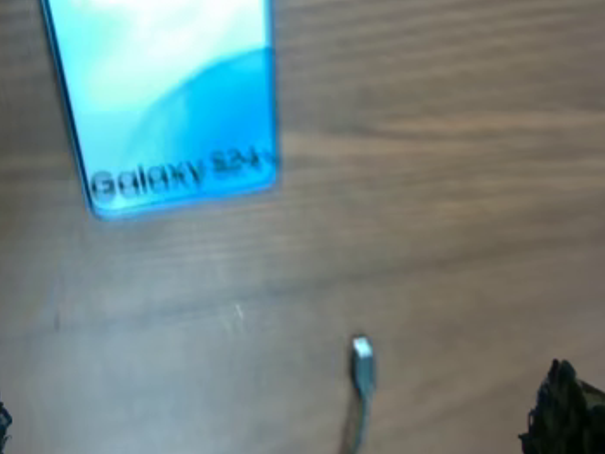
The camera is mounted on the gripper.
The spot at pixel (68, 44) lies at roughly 6.9 in from the camera.
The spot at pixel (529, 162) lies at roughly 11.3 in from the camera.
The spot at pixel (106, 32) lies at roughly 7.0 in from the camera.
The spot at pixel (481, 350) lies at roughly 13.5 in from the camera.
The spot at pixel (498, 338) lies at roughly 13.5 in from the camera.
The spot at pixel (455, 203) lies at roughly 11.1 in from the camera.
